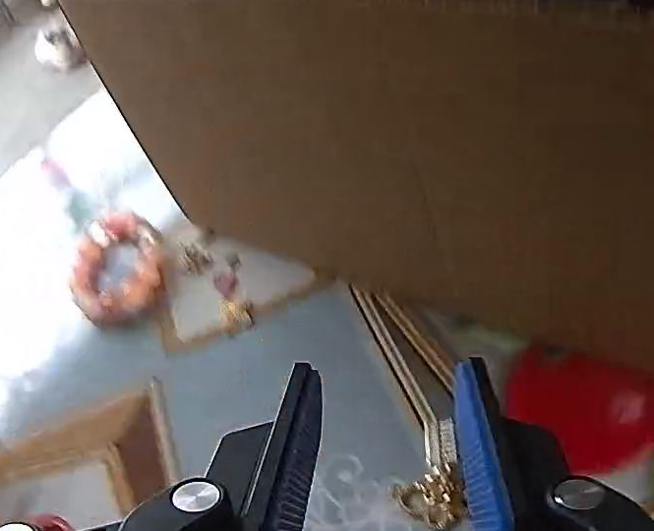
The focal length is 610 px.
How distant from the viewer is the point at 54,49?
149.9 centimetres

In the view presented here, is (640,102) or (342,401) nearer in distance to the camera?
(640,102)

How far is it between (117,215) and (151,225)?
0.92 inches

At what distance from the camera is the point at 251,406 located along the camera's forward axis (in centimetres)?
18.9

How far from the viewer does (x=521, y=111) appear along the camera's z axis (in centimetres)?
9.4

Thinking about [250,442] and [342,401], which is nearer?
[250,442]

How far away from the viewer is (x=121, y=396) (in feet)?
0.676

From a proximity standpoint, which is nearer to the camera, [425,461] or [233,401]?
[425,461]

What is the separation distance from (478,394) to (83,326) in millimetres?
183

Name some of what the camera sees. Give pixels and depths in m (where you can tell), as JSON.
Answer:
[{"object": "box", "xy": [621, 178], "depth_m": 0.093}, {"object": "orange bracelet", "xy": [118, 266]}]

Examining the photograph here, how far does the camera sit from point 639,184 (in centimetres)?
9.1

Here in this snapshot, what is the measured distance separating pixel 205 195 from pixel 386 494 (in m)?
0.110

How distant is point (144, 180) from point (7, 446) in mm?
140

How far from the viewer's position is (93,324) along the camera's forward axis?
9.14 inches

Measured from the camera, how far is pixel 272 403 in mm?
187

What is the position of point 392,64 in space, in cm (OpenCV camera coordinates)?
(1.1, -3.5, 10.1)

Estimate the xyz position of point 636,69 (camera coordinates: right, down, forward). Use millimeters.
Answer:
(43, -27, 73)

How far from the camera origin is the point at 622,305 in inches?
4.81
